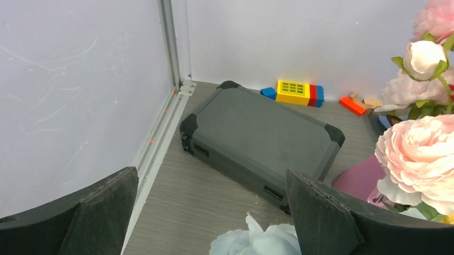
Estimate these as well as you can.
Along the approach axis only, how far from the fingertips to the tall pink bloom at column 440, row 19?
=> 4.1 inches
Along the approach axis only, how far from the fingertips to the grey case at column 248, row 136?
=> 11.3 inches
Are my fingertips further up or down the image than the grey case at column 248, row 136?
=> down
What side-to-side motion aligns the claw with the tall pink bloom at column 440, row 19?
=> 6.6 inches to the right
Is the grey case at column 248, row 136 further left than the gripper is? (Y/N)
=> N
